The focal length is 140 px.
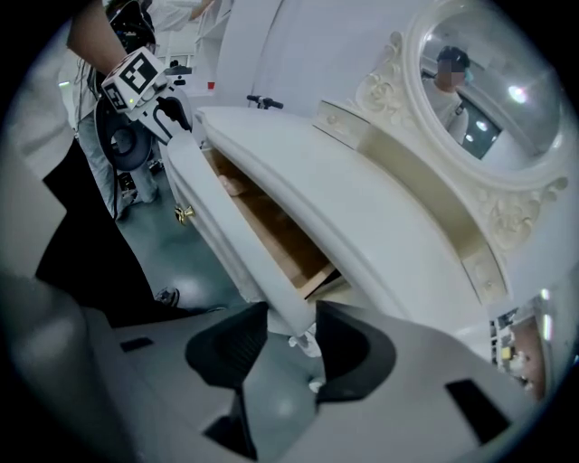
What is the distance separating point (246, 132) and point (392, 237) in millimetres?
230

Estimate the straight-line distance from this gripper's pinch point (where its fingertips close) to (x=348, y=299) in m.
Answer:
0.072

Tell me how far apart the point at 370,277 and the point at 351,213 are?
5.7 centimetres

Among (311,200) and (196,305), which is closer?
(311,200)

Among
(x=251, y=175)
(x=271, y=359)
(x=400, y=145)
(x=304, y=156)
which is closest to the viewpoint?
(x=251, y=175)

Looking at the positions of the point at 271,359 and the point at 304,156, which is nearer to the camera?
the point at 304,156

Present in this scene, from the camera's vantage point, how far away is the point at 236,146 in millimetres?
139

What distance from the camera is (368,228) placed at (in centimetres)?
11.3

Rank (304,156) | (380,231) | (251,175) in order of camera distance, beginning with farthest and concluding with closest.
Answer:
(304,156), (251,175), (380,231)

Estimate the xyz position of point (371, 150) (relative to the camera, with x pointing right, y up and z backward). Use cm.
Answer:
(21.8, 22.5, -30.4)

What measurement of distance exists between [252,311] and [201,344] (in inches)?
1.56

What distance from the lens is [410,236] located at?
0.449ft

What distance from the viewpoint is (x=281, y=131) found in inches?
8.53

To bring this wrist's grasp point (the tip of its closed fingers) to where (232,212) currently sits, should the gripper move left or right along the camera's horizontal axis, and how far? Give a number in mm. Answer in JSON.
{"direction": "left", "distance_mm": 47}

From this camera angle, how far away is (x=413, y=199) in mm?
254

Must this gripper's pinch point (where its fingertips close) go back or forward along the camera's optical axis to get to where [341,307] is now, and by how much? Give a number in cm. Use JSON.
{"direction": "back", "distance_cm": 2.7}

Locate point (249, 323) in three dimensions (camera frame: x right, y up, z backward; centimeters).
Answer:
(-2.5, -5.3, -7.0)

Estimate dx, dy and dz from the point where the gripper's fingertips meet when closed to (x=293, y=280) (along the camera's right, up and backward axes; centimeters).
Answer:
(1.1, -2.1, -10.1)

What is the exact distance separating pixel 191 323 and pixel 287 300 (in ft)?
0.219

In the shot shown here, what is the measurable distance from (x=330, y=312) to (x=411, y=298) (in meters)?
0.072

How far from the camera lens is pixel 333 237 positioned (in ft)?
0.330

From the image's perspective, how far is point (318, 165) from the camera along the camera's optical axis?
159mm

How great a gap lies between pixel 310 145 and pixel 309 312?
23.4 cm

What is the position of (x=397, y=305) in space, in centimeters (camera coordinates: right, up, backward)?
(7.8, -5.2, -7.8)

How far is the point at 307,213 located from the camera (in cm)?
10.9

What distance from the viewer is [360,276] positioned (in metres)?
0.092

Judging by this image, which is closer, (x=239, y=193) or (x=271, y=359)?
(x=239, y=193)
